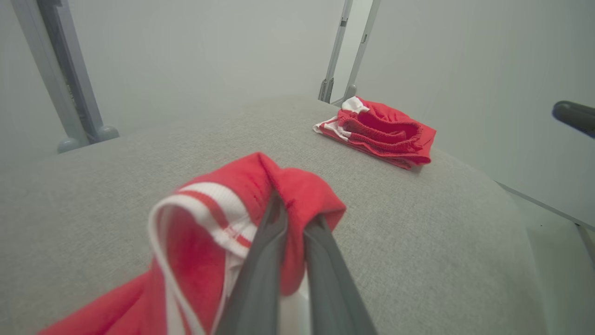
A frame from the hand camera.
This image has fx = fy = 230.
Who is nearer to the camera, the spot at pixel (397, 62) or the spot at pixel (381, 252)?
The closer one is the spot at pixel (381, 252).
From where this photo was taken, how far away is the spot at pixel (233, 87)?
The depth is 72.9 cm.
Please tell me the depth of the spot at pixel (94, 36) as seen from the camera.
The spot at pixel (94, 36) sits about 40.4 cm away.
